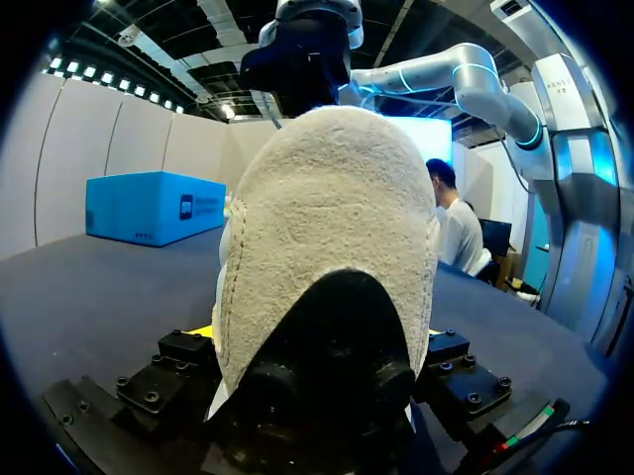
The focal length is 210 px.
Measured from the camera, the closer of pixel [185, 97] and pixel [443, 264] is pixel [443, 264].
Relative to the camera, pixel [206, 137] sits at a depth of 2.13 metres.
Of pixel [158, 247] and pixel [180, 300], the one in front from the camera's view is pixel [180, 300].
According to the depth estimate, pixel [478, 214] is 2.13 metres from the camera.
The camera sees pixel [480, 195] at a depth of 2.09 metres.
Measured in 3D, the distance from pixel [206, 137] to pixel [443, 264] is 2.75 metres.
